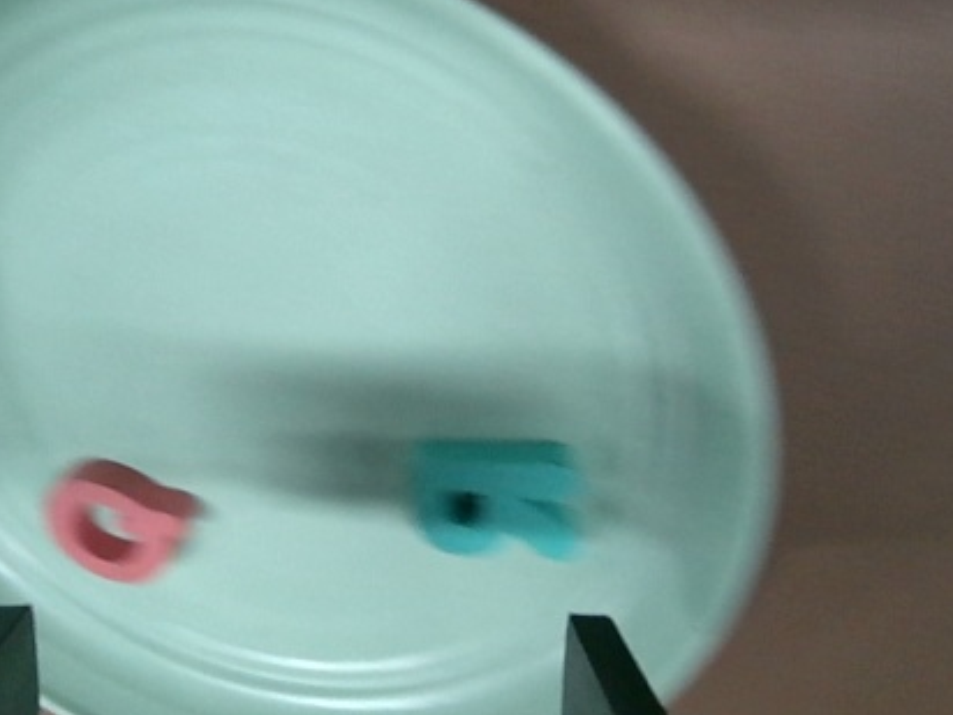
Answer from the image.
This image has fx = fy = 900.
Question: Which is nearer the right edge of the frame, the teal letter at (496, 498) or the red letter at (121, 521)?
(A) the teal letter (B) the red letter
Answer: (A)

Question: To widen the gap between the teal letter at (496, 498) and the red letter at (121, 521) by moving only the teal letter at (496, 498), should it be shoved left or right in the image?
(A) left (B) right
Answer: (B)

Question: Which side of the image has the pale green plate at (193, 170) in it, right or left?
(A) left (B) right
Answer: (A)

